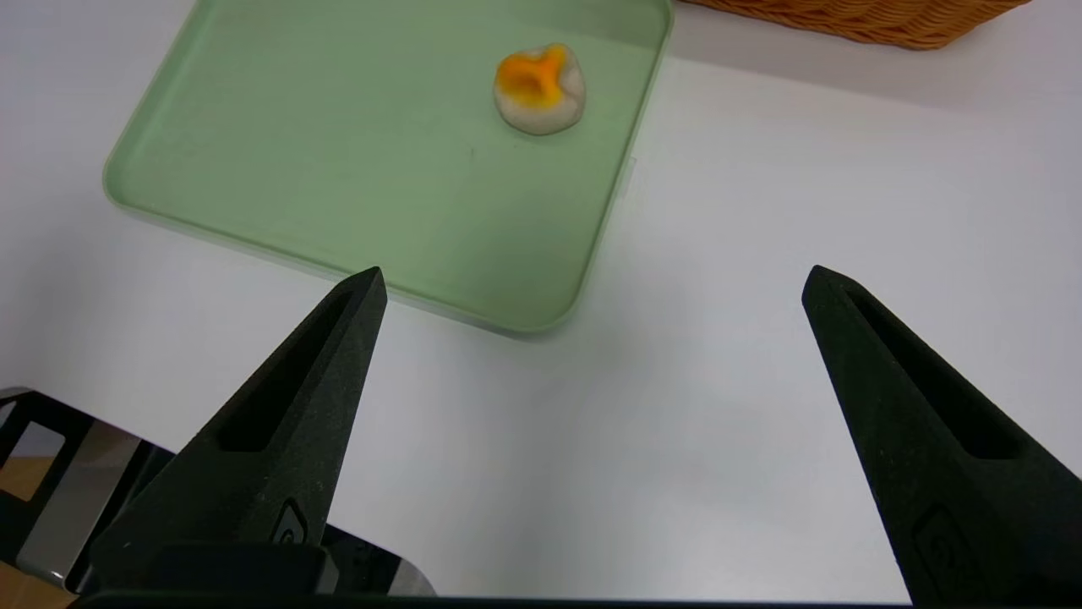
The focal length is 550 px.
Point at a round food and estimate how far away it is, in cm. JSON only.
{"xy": [538, 87], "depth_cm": 34.2}
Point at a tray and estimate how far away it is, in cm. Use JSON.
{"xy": [317, 142], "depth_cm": 40.4}
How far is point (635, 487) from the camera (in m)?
0.31
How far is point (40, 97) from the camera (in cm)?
46.0
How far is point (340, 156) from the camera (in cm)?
39.8
